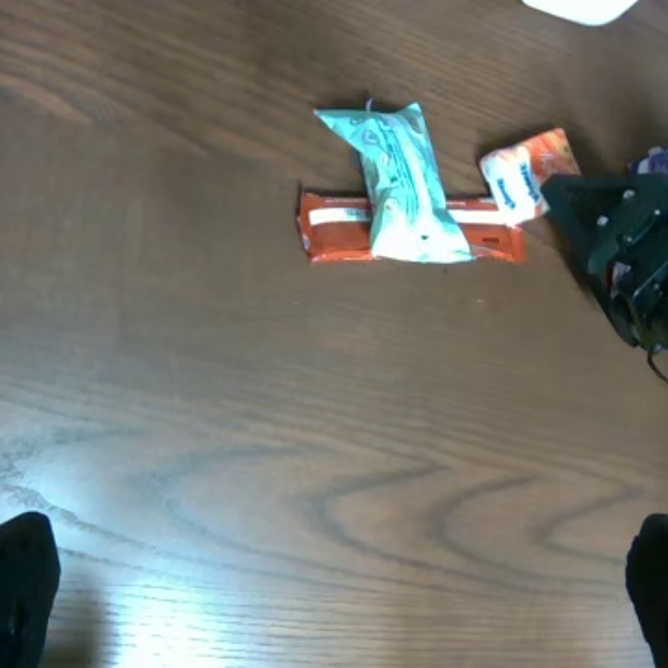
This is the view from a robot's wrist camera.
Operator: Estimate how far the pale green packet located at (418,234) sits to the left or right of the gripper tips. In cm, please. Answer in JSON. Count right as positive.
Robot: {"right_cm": 5.0}
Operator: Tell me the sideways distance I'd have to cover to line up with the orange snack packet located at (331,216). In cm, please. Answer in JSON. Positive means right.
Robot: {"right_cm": -0.5}
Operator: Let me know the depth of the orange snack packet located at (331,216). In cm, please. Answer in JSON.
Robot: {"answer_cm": 40.3}
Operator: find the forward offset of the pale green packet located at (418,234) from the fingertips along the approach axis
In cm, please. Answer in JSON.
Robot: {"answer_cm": 29.7}
